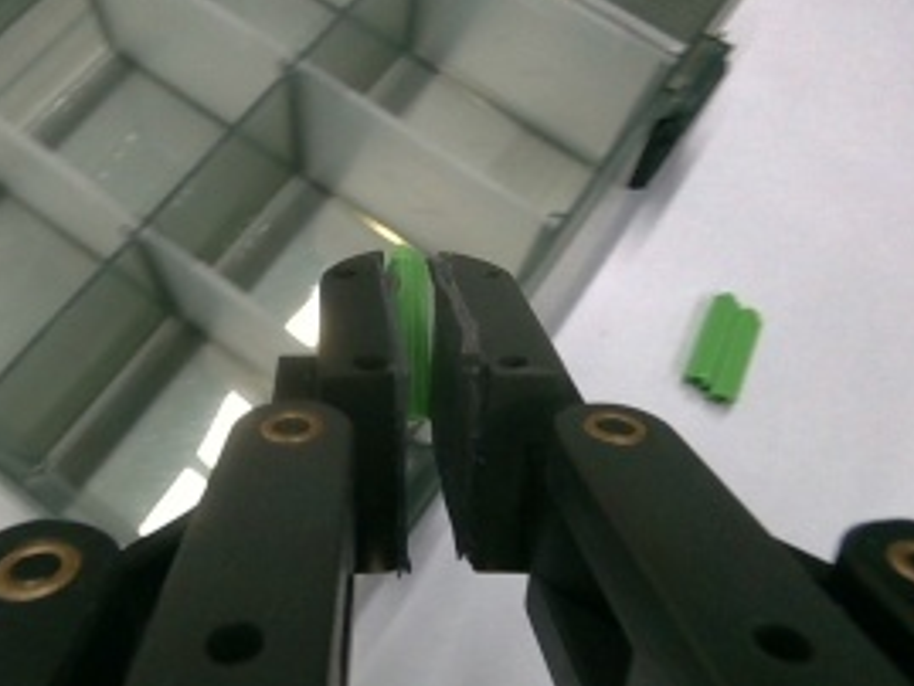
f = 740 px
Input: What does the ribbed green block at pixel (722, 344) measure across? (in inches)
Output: Around 0.5 inches across.
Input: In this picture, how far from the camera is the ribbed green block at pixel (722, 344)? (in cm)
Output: It's roughly 17.5 centimeters from the lens.
